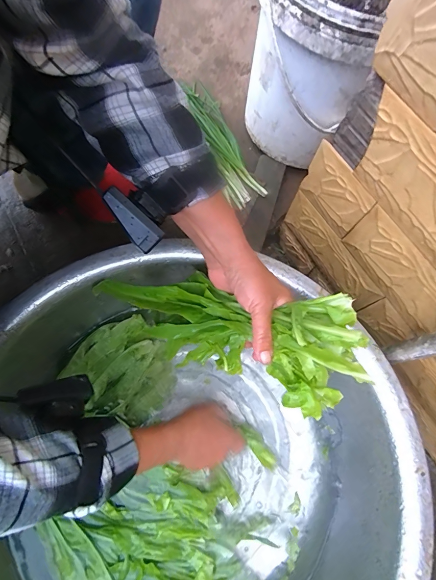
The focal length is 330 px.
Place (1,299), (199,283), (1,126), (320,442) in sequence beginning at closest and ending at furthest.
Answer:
(1,126)
(199,283)
(320,442)
(1,299)

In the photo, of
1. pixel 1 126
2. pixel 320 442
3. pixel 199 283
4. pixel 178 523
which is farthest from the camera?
pixel 320 442

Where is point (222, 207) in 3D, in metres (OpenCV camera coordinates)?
(0.005, -0.082, 0.324)

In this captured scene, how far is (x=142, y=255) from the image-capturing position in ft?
1.40

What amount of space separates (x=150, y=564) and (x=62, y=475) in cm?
23.9

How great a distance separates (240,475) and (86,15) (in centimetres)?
51.9

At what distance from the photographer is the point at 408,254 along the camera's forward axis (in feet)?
1.21

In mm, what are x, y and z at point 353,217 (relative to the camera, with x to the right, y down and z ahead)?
(170, -91, 412)

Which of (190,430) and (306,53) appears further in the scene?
(306,53)

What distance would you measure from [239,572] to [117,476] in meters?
0.25

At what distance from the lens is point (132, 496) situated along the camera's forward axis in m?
0.44

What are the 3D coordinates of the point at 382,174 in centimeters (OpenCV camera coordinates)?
(17.2, -12.1, 34.4)

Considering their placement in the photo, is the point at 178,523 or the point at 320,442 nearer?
the point at 178,523

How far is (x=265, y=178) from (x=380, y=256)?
288 mm

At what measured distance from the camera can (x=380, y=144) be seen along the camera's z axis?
328 millimetres

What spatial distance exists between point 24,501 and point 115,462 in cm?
7.9

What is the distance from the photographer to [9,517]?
23.9 centimetres

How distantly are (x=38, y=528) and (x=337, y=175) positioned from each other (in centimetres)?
57.8

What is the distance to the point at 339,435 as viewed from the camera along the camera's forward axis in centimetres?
46.8

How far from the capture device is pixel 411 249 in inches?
14.32

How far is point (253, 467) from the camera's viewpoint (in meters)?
0.47

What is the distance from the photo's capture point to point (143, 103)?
0.890ft

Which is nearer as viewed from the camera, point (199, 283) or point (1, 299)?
point (199, 283)
